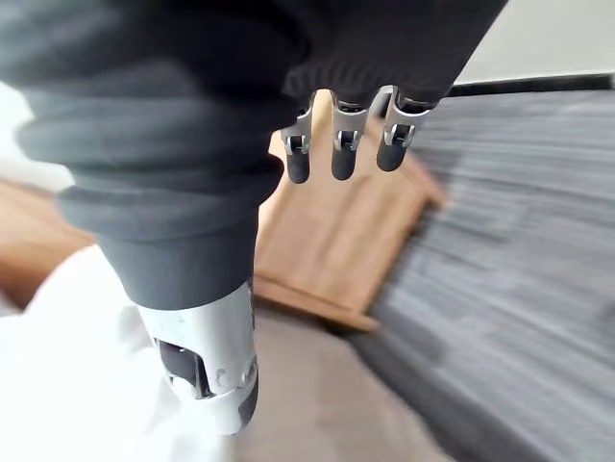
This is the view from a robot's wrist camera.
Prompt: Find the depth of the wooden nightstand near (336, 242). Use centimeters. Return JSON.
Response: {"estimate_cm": 65.7}

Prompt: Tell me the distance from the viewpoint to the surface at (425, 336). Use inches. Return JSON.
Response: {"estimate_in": 24.5}

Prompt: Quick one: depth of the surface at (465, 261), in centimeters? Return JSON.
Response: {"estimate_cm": 62.9}

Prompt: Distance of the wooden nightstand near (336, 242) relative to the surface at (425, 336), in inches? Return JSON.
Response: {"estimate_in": 10.8}

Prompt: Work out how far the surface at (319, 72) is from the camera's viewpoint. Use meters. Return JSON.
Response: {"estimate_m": 0.066}

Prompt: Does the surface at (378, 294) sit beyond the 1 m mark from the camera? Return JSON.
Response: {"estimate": false}

